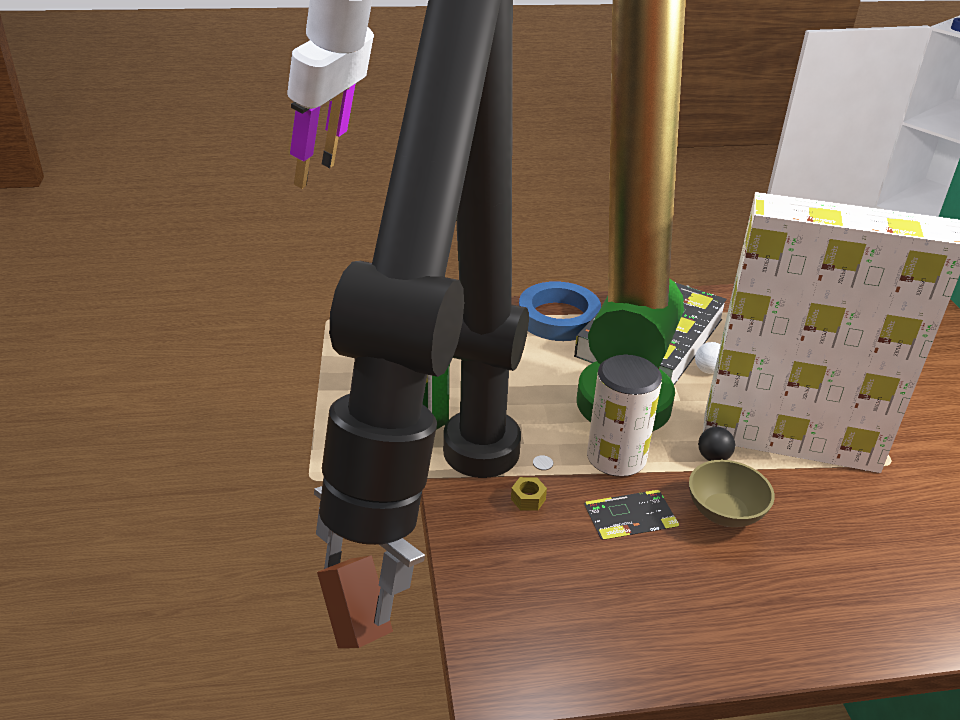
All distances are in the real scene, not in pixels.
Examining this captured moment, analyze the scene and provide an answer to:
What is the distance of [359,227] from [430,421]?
2544 mm

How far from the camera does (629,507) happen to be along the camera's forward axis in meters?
0.964

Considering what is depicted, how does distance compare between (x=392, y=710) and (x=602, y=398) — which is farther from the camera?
(x=392, y=710)

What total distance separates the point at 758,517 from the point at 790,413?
0.473 ft

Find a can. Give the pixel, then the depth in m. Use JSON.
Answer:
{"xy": [623, 414], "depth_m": 0.945}

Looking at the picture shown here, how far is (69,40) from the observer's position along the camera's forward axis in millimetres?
4556

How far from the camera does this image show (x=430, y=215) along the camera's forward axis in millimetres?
597

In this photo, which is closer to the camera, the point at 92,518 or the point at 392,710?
the point at 392,710

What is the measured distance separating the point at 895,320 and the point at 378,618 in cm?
58.7

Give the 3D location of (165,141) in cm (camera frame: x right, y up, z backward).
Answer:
(-123.7, 85.9, -361.9)

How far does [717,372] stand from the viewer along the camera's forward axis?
1.001 metres

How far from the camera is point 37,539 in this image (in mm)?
1953

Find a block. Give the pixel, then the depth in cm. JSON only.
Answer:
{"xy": [353, 601], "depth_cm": 67.7}

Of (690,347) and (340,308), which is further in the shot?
(690,347)

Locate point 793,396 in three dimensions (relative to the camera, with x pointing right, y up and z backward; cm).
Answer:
(33.7, -3.9, -98.9)

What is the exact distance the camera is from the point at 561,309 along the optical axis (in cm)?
126.7

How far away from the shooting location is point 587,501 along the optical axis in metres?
0.970

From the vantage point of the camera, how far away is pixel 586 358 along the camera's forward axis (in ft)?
3.841

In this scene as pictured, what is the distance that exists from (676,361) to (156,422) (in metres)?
1.555
